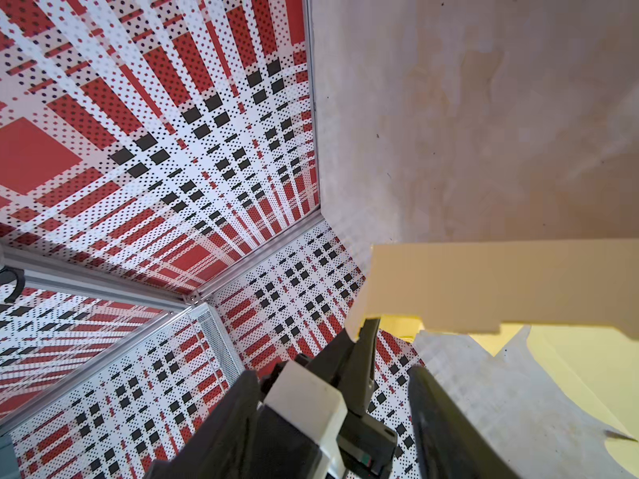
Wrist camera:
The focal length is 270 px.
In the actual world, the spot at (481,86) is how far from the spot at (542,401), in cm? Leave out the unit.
32.7
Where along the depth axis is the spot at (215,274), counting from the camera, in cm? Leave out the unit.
76.6
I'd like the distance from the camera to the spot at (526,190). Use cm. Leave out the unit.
17.7
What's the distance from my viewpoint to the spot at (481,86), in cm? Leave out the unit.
16.6
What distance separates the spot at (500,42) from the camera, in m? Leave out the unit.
0.143
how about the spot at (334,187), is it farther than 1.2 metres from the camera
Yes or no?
No.
